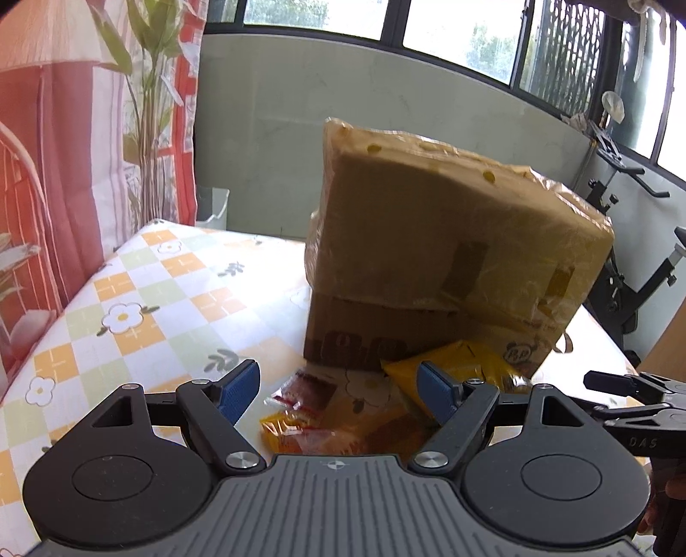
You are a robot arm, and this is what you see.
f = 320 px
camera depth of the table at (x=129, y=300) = 345 mm
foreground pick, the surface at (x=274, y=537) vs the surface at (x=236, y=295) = The surface at (x=274, y=537)
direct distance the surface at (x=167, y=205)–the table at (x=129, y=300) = 365 mm
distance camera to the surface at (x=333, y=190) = 224 mm
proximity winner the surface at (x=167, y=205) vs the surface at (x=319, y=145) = The surface at (x=167, y=205)
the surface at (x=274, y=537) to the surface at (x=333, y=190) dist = 215 mm
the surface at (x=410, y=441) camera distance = 205 mm
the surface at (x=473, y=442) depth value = 68 mm
